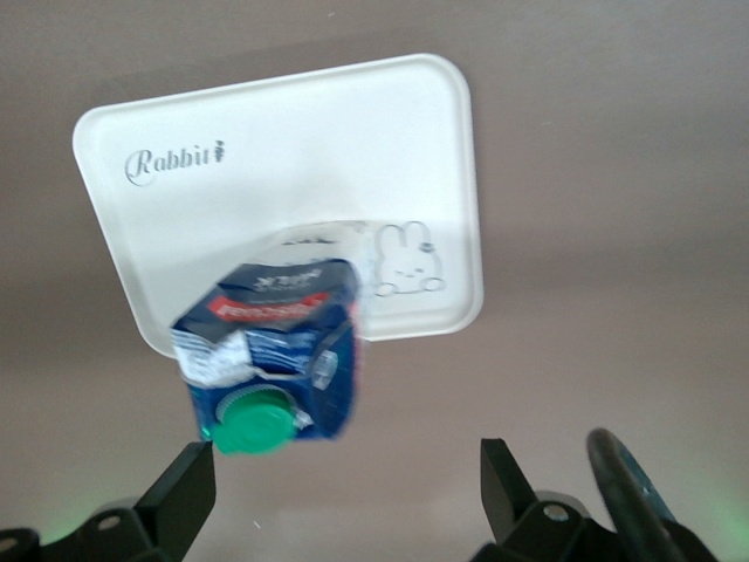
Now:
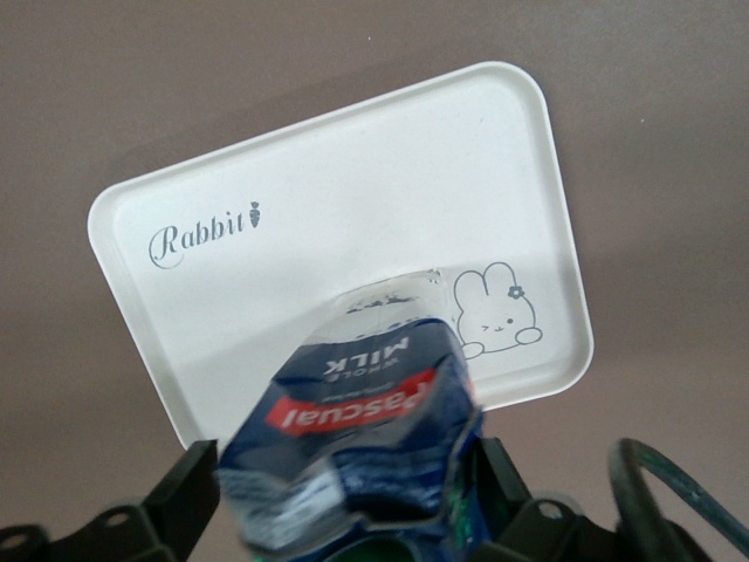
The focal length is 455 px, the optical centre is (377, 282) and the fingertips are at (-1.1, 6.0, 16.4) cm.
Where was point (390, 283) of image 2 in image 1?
[324, 226]
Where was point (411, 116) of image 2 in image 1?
[358, 89]
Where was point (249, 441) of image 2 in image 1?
[194, 318]
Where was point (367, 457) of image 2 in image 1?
[267, 334]
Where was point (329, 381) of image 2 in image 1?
[257, 290]
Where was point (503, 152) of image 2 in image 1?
[430, 132]
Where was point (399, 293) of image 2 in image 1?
[327, 236]
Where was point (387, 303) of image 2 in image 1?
[315, 242]
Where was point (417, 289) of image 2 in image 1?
[341, 235]
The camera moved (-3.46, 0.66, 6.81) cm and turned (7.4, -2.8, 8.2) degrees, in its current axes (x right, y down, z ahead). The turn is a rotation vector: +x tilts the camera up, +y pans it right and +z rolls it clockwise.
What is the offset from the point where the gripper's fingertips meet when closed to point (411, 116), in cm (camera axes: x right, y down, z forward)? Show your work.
In image 1: (358, 89)
Lens distortion: small
With the camera's turn undone = (358, 89) rotated by (-7.4, 2.8, -8.2) degrees = (359, 158)
Parallax in x = 359 - 411 = -52 px
Pixels from centre = 359 - 377 = -18 px
Depth = (focal length * move right - pixels from centre * move ahead) / parallax = (455 * (-3.46) - (-18) * 6.81) / (-52) = (-1574.3 - (-122.58)) / (-52) = -1451.72 / (-52) = 27.9 cm
Right of the camera = (x - centre x) * depth / focal length = (411 - 377) * 27.9 / 455 = 2.1 cm
Down from the camera = (y - centre y) * depth / focal length = (116 - 282) * 27.9 / 455 = -10.2 cm
From the fingertips = (right, down, depth) - fingertips = (2.1, -10.2, 27.9) - (-1.1, 6.0, 16.4) = (3.2, -16.2, 11.5) cm
Between the fingers? no
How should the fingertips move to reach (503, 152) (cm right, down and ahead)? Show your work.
In image 1: (430, 132)
Lens distortion: small
With the camera's turn undone = (430, 132) rotated by (-7.4, 2.8, -8.2) degrees = (433, 187)
Parallax in x = 433 - 503 = -70 px
Pixels from centre = 433 - 377 = 56 px
Depth = (focal length * move right - pixels from centre * move ahead) / parallax = (455 * (-3.46) - 56 * 6.81) / (-70) = (-1574.3 - 381.36) / (-70) = -1955.66 / (-70) = 27.9 cm
Right of the camera = (x - centre x) * depth / focal length = (503 - 377) * 27.9 / 455 = 7.7 cm
Down from the camera = (y - centre y) * depth / focal length = (152 - 282) * 27.9 / 455 = -8.0 cm
From the fingertips = (right, down, depth) - fingertips = (7.7, -8.0, 27.9) - (-1.1, 6.0, 16.4) = (8.8, -14.0, 11.5) cm
Between the fingers? no
